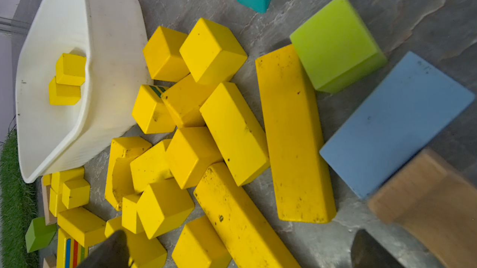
> In the picture, would the blue block seen at [419, 99] be moved right or left to get to the green cube seen at [334, 43]?
a) right b) left
b)
> Quick question: up or down in the image to get the gripper away from the green cube seen at [334, 43]?
a) down b) up
a)
> Direction check: does moving the blue block seen at [419, 99] to the small yellow block seen at [239, 135] mean going left or right in the image?
a) left b) right
a)
> Is the small yellow block seen at [239, 135] down or up from the green cube seen at [334, 43], going by the image?
a) down b) up
a)
> Suppose the small yellow block seen at [239, 135] doesn't move. Would the blue block seen at [419, 99] have to travel farther from the camera or closer to the camera to reach it?
a) closer b) farther
b)
> In the image, to move the green cube seen at [334, 43] to the blue block seen at [419, 99], is the direction down or up?
a) up b) down
b)
